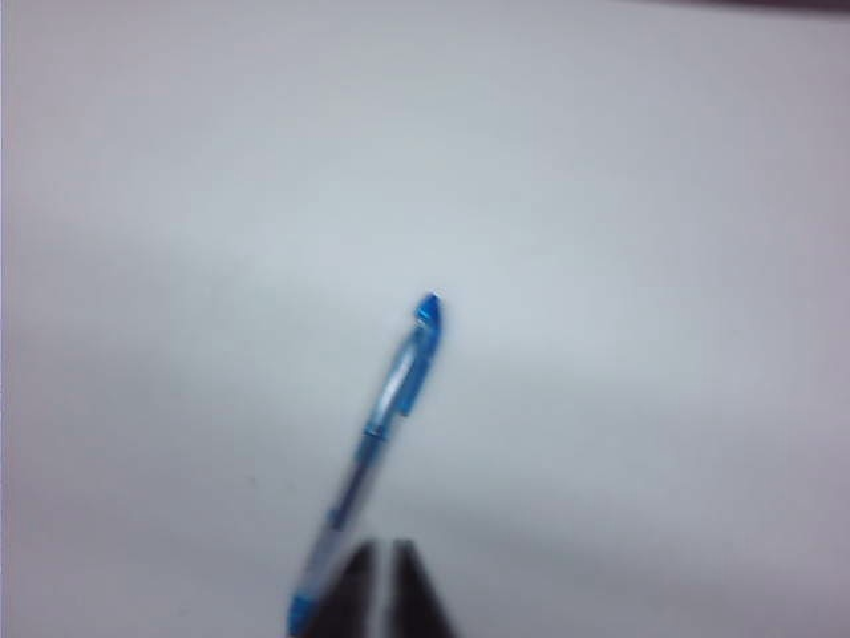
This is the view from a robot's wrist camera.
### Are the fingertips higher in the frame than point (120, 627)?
Yes.

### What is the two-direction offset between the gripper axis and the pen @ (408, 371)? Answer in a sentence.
The alignment correction needed for the pen @ (408, 371) in the end effector's frame is 0.005 meters to the left and 0.079 meters down.

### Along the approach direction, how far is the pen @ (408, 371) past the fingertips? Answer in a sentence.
In the gripper's forward direction, the gap from the tips to the pen @ (408, 371) measures 0.153 meters.

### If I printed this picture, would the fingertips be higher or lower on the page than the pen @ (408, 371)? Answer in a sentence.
In the picture, the fingertips appear lower than the pen @ (408, 371).

